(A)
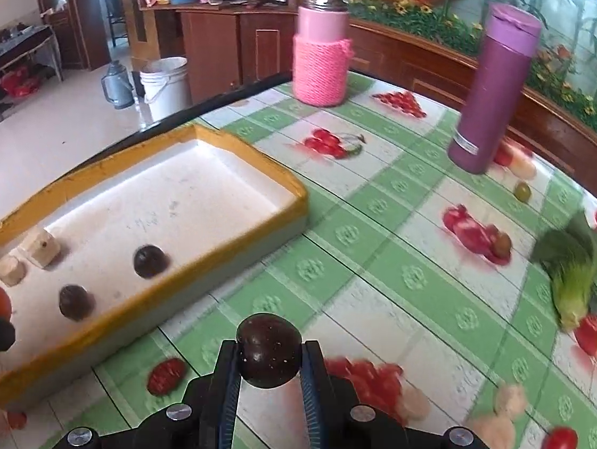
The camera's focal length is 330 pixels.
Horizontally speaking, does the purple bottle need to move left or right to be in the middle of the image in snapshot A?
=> Left
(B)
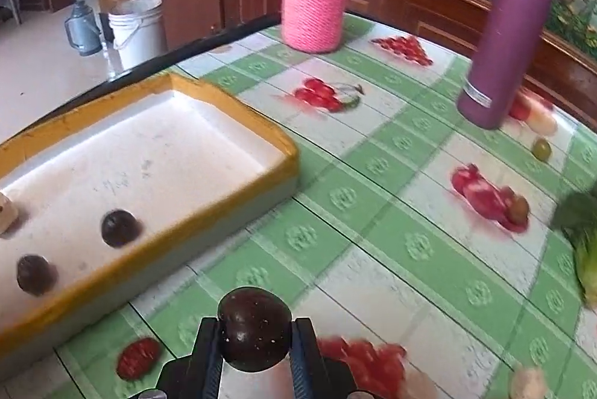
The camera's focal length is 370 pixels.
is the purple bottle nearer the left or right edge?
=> Right
